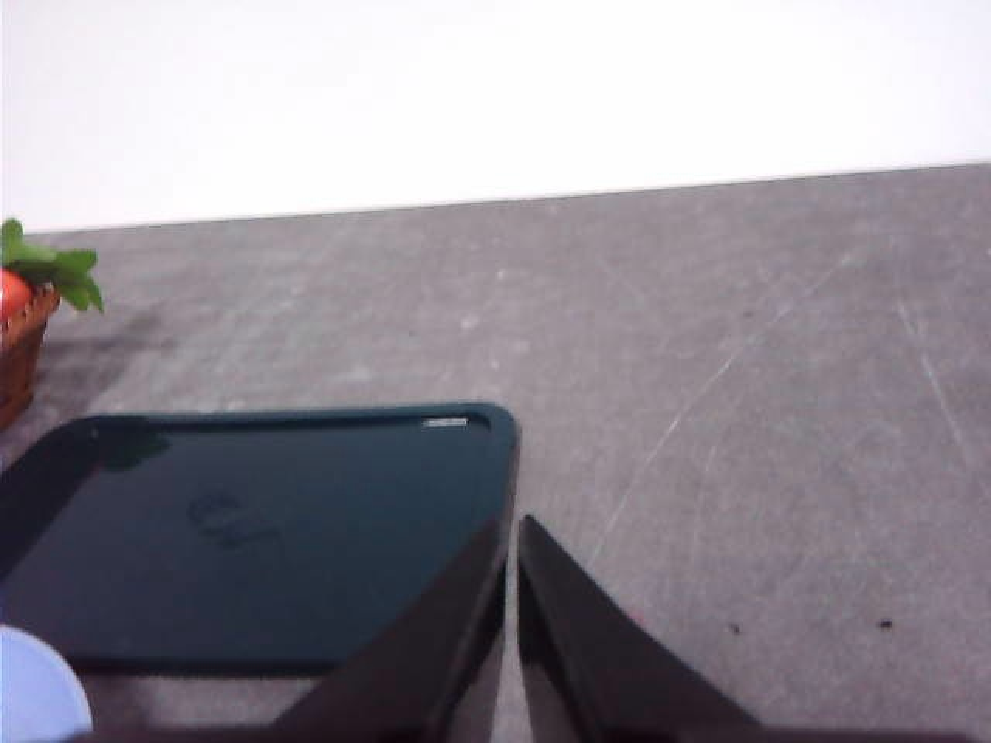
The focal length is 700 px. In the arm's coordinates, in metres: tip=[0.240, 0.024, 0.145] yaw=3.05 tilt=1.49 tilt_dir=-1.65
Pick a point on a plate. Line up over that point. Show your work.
Plate: at (33, 689)
Going straight down, the gripper lands: below the image
Error right in the image ≈ -0.188 m
Error up in the image ≈ 0.075 m
Image right, in the arm's axes = (cos(yaw), sin(yaw)) = (cos(3.05), sin(3.05)) = (-0.996, 0.091)
Image up, in the arm's axes = (-sin(yaw), cos(yaw)) = (-0.091, -0.996)
Move = error right × image right + error up × image up = -0.188 × (-0.996, 0.091) + 0.075 × (-0.091, -0.996) = (0.180, -0.092) m
New position = tip + move = (0.240, 0.024) + (0.180, -0.092) = (0.420, -0.068) m
Distance to move = √(0.180² + (-0.092)²) = 0.202 m
Lined up before the move (within 0.02 m)? 0.202 ≥ 0.02, so no
